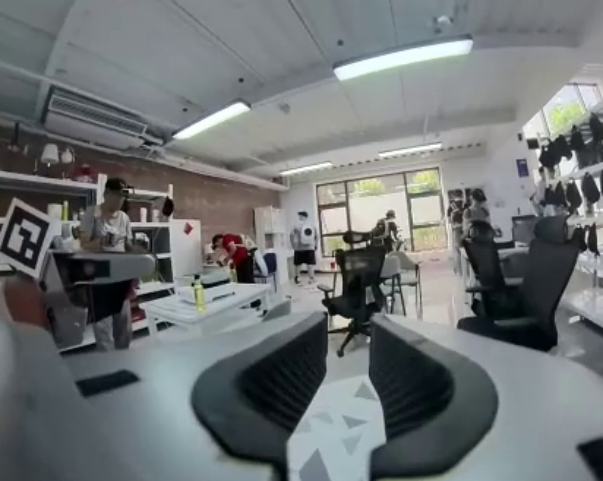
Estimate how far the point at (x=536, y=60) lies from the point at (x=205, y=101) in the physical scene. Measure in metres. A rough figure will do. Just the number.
4.0
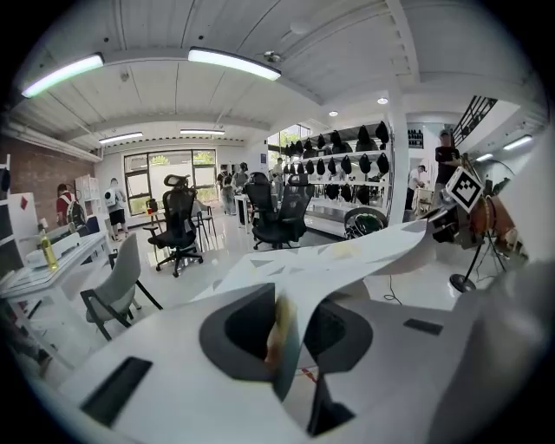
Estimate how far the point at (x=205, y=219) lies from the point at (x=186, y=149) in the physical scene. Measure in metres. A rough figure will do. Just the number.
3.3
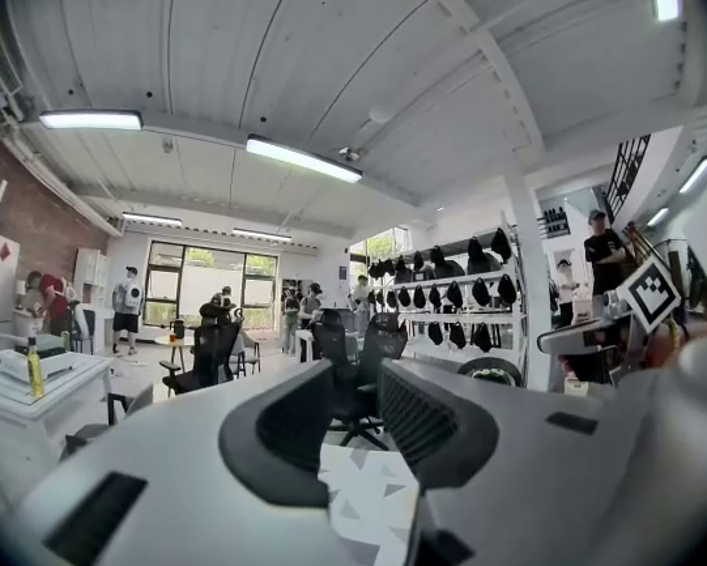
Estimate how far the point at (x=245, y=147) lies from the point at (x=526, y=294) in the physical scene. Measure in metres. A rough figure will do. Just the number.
3.2
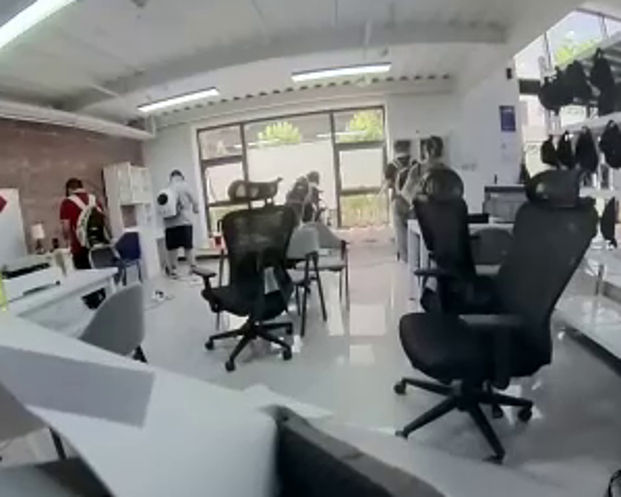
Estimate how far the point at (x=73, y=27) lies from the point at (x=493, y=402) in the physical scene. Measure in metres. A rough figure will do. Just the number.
4.1
